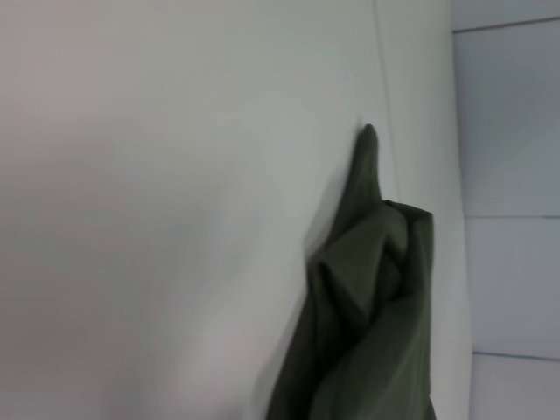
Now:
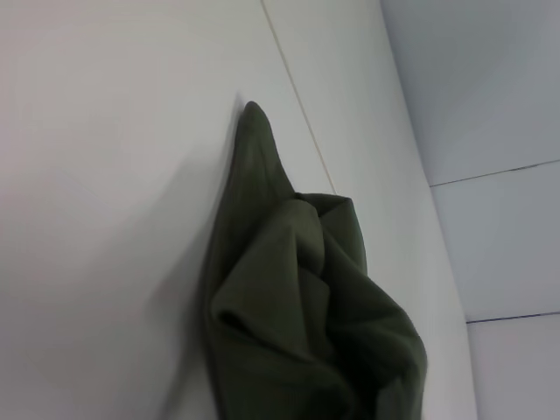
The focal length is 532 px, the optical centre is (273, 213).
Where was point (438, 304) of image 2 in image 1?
[453, 326]
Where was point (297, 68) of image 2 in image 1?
[393, 99]
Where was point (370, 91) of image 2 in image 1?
[435, 123]
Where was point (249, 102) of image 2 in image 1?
[367, 124]
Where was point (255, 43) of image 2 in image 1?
[372, 77]
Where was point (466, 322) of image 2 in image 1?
[473, 352]
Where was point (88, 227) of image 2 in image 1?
[287, 199]
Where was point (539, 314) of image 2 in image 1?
[541, 357]
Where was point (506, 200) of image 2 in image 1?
[532, 244]
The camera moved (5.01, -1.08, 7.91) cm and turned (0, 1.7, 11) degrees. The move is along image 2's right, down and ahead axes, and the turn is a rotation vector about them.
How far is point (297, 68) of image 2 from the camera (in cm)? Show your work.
Same point in image 1: (393, 99)
Lens distortion: small
Without the rotation = (393, 99) rotated by (0, -1.7, -11) degrees = (353, 80)
Shift in x = 353 − 297 = 56 px
Pixels from centre = 353 − 273 = 80 px
Depth = (focal length × move right − pixels from centre × move ahead) / shift = (532 × 5.01 − 80 × 7.91) / 56 = (2665.32 − 632.8) / 56 = 2032.52 / 56 = 36.3 cm
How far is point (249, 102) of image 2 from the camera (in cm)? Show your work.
Same point in image 1: (367, 124)
Lens distortion: small
Without the rotation = (367, 124) rotated by (0, -1.7, -11) degrees = (332, 110)
Shift in x = 332 − 249 = 83 px
Pixels from centre = 332 − 273 = 59 px
Depth = (focal length × move right − pixels from centre × move ahead) / shift = (532 × 5.01 − 59 × 7.91) / 83 = (2665.32 − 466.69) / 83 = 2198.63 / 83 = 26.5 cm
